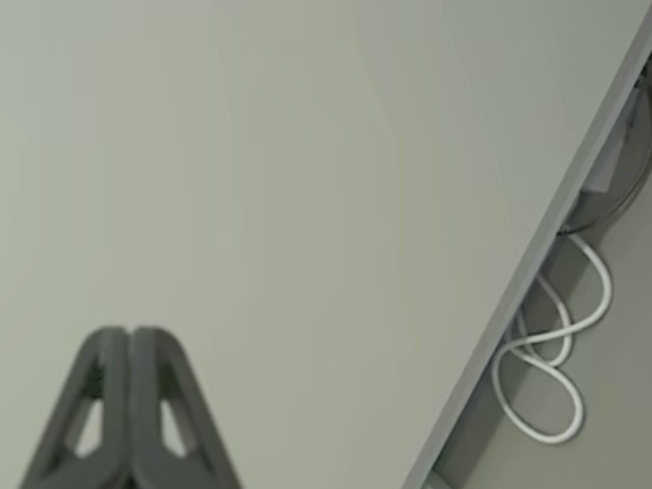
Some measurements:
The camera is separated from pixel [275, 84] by 71.2 centimetres.
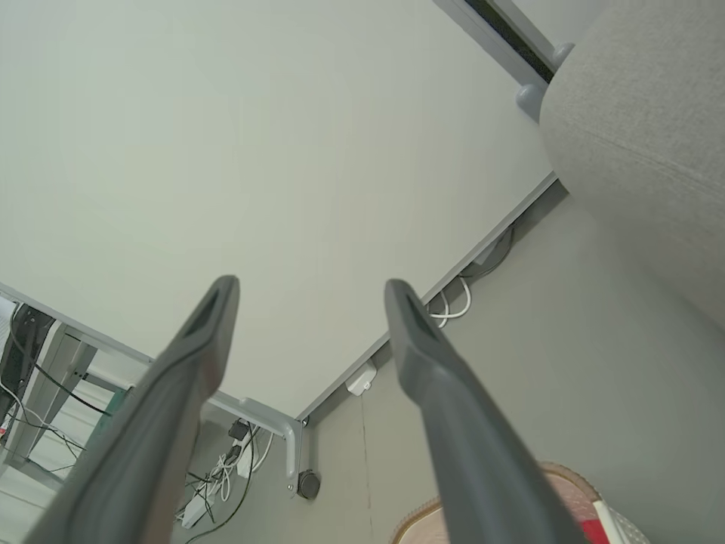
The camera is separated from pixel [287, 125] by 64.0 centimetres.
